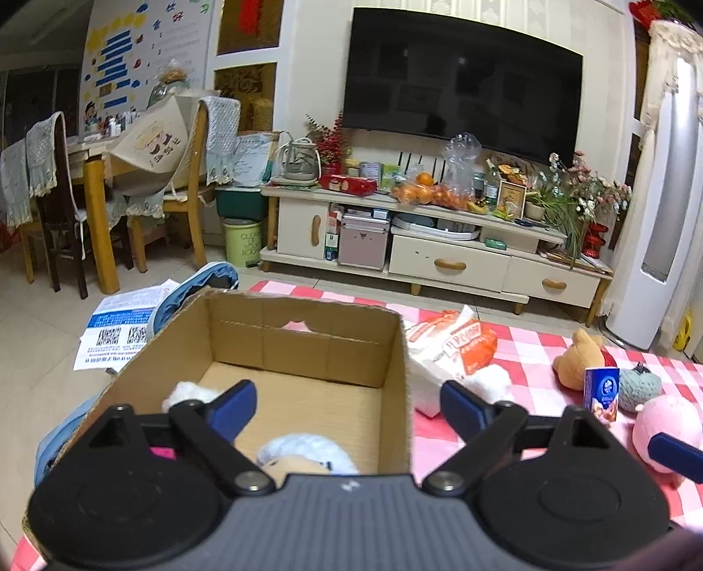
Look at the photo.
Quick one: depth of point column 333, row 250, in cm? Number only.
142.6
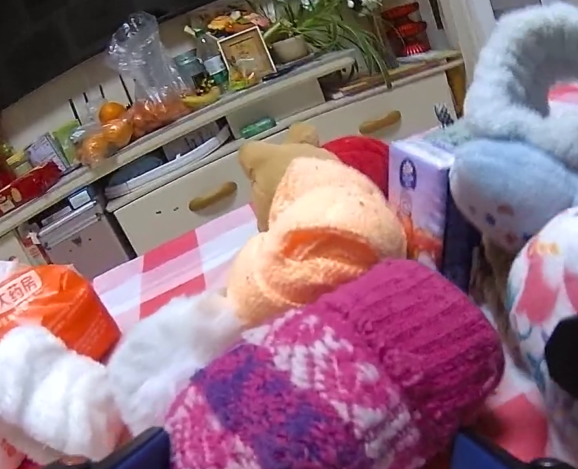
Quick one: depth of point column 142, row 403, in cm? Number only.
17.0
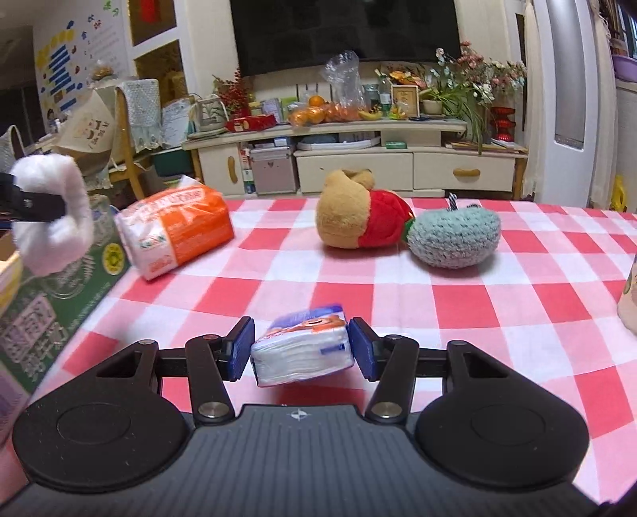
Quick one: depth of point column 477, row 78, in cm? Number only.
106.4
